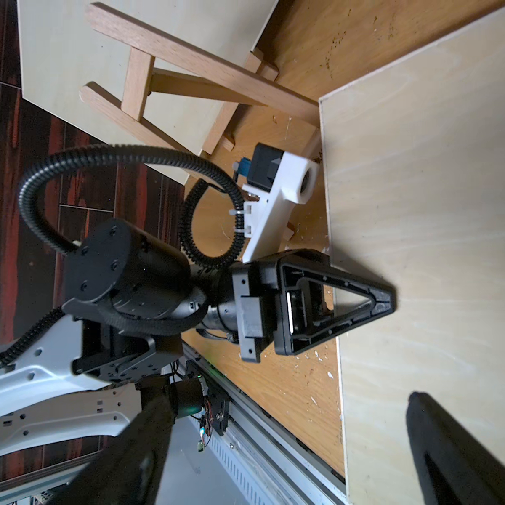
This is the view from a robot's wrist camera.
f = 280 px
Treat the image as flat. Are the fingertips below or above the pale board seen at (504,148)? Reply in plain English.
The fingertips appear below the pale board seen at (504,148) in the image.

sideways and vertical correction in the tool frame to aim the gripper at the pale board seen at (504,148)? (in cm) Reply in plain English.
In the gripper frame, pointing the fingers straight at the pale board seen at (504,148) calls for a shift of 11.5 centimeters to the right and 6.6 centimeters up.

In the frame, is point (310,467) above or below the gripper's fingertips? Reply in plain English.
In the frame, point (310,467) is below the gripper's fingertips.

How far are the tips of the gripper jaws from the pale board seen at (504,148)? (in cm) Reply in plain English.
Measured at the fingertips, my distance to the pale board seen at (504,148) is 16.5 centimeters.

